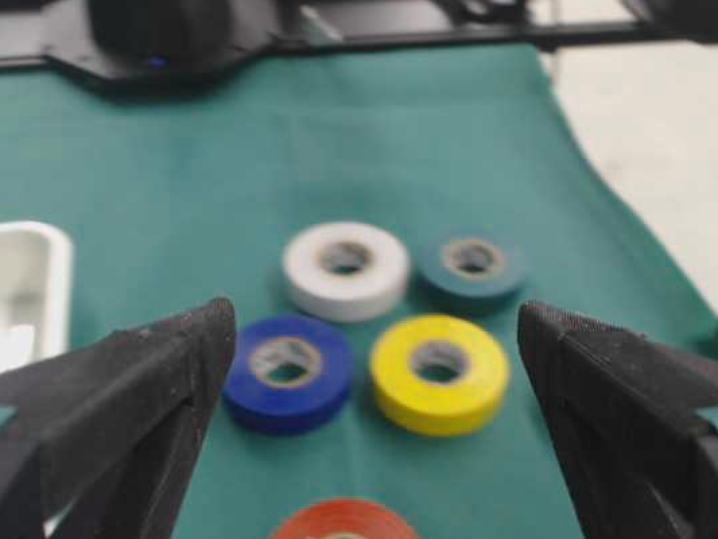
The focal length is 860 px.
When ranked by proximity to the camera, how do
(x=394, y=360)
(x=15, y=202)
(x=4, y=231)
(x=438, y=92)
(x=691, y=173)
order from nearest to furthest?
(x=394, y=360)
(x=4, y=231)
(x=15, y=202)
(x=438, y=92)
(x=691, y=173)

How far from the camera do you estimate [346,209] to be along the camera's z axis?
1.990 feet

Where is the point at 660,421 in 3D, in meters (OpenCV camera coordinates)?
(0.037, 0.019, 0.104)

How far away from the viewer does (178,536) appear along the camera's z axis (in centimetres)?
40.8

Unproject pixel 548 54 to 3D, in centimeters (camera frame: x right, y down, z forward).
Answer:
(18.8, -21.2, 84.8)

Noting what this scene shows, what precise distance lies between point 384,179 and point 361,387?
0.668 feet

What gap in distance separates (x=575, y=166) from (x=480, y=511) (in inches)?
12.81

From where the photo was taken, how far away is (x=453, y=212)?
0.609m

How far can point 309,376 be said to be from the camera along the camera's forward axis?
464mm

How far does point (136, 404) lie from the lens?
111mm

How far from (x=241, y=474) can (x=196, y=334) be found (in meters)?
0.316

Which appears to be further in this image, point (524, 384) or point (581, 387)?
point (524, 384)

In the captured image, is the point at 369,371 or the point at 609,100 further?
the point at 609,100

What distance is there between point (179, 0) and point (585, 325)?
639mm

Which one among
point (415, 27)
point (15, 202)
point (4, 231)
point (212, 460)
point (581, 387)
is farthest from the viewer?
point (415, 27)

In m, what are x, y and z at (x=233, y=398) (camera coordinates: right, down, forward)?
(-0.066, 0.068, 0.451)

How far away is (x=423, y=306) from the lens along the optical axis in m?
0.534

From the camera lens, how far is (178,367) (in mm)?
128

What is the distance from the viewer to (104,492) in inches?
5.06

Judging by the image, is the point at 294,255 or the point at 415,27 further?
the point at 415,27

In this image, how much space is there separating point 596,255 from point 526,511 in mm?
215

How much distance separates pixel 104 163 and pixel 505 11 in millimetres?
444

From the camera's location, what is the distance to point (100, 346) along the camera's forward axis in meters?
0.124
